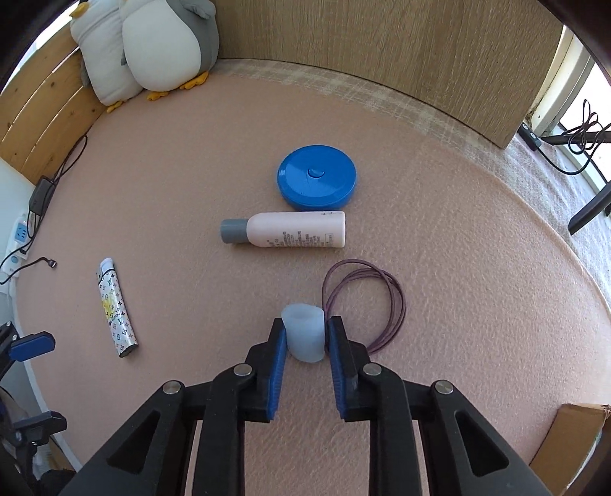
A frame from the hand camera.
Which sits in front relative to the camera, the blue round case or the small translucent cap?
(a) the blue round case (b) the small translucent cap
(b)
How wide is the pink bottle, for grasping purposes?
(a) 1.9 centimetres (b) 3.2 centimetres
(a)
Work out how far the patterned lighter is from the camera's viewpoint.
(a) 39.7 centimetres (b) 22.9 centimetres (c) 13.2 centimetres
(c)
